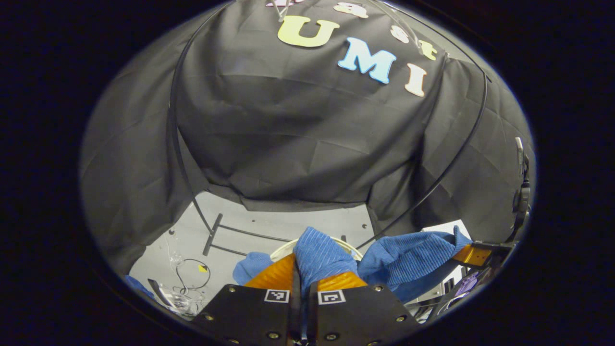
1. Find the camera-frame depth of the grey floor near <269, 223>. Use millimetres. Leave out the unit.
951
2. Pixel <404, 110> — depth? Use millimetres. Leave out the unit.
784
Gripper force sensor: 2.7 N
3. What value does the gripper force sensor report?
The gripper force sensor reports 2.7 N.
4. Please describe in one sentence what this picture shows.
A gripper with orange fingers is positioned at a piece of ribbed blue fabric, with colourful decorative letters visible at the top of the scene.
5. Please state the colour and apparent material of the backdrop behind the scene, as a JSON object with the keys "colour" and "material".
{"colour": "black", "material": "fabric"}
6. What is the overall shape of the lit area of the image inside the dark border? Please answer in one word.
Oval
